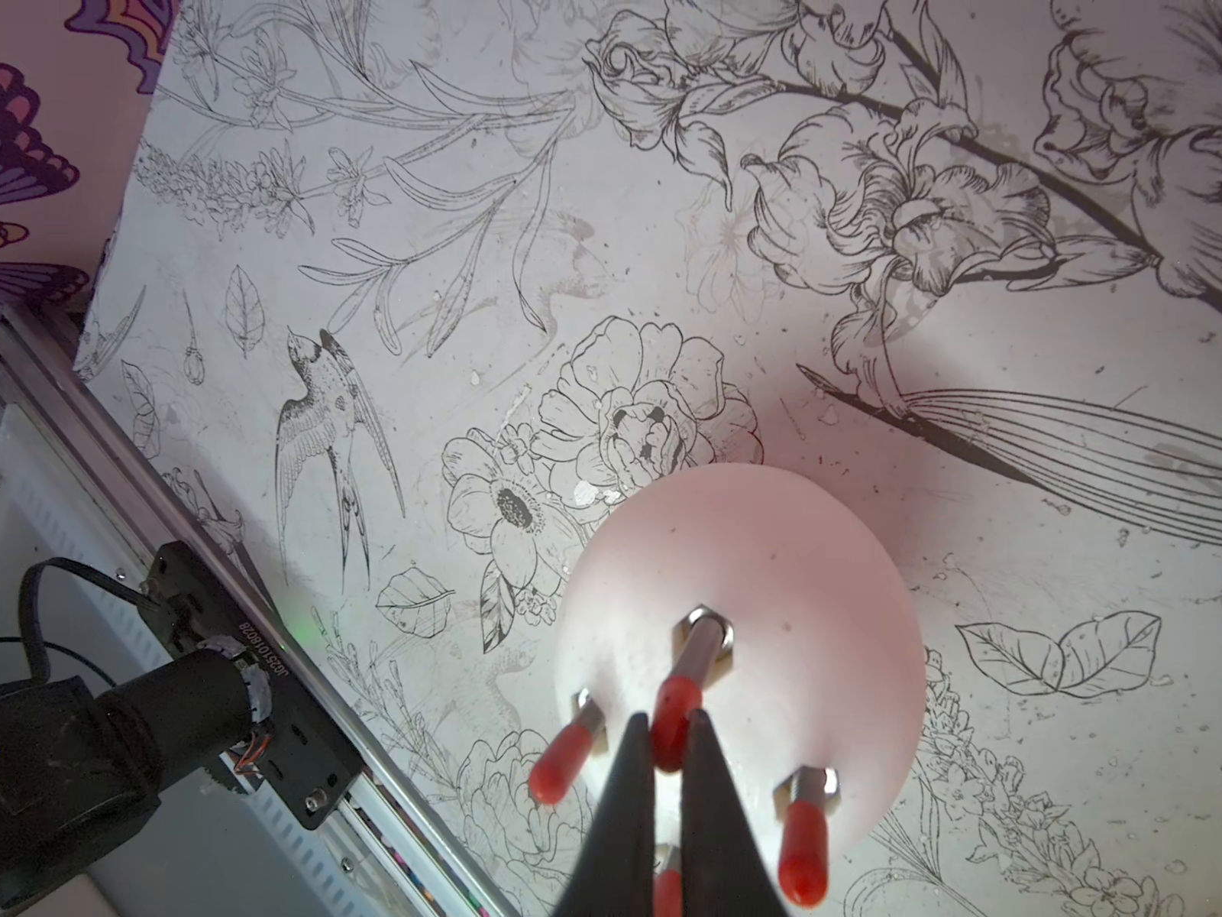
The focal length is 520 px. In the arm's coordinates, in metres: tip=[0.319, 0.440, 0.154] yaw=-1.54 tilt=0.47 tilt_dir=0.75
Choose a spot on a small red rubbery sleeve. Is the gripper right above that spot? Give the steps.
Small red rubbery sleeve: at (803, 841)
Going straight down, the gripper lands at: (668, 743)
Offset right in the picture ≈ 0.024 m
Offset up in the picture ≈ -0.025 m
Picture right, in the arm's axes = (cos(yaw), sin(yaw)) = (cos(-1.54), sin(-1.54)) = (0.031, -1.000)
Picture up, in the arm's axes = (-sin(yaw), cos(yaw)) = (1.000, 0.031)
Move = offset right · picture right + offset up · picture up = 0.024 · (0.031, -1.000) + (-0.025) · (1.000, 0.031) = (-0.024, -0.025) m
Target = tip + move = (0.319, 0.440) + (-0.024, -0.025) = (0.295, 0.415) m
Distance to move = √((-0.024)² + (-0.025)²) = 0.035 m
Lined up (within 0.02 m)? 0.035 ≥ 0.02, so no
